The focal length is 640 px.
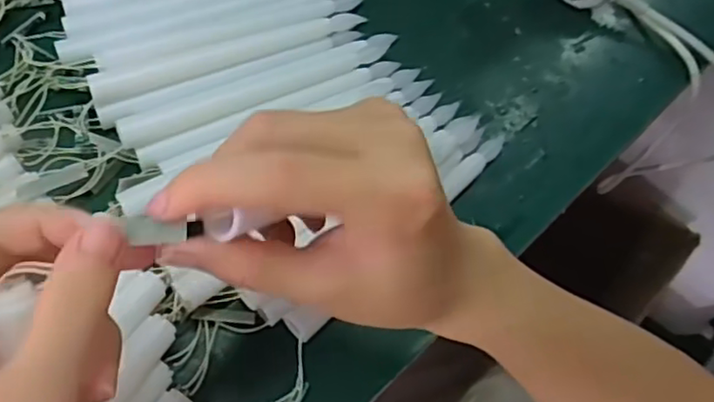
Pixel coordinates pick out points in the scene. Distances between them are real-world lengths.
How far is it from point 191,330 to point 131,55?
0.168 metres

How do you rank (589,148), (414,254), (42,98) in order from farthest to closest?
(589,148)
(42,98)
(414,254)

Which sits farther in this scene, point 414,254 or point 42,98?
point 42,98

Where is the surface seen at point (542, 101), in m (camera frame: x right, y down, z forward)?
(0.114, -0.063, 0.409)

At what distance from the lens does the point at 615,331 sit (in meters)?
0.309

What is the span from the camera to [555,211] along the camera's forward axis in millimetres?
376

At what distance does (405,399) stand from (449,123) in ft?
1.039

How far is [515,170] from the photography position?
0.384 meters

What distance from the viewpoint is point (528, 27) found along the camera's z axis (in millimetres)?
437

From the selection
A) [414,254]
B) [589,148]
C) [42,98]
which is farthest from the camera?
[589,148]

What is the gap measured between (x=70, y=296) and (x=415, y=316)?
0.368 ft

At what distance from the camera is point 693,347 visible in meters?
1.090

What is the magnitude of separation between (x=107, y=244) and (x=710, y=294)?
1.026m

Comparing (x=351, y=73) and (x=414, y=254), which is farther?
(x=351, y=73)

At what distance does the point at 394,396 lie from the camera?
610mm

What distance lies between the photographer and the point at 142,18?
0.387 metres

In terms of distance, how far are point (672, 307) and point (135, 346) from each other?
990mm

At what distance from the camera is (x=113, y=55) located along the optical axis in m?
0.366

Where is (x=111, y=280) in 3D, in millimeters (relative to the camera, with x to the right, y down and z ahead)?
(-71, 23, 178)

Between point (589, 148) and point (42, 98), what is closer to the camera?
point (42, 98)

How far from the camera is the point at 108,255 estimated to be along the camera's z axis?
0.578 ft

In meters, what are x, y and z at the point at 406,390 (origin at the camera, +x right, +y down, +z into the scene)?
(0.042, 0.173, 0.604)

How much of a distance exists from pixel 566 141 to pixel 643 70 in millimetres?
83
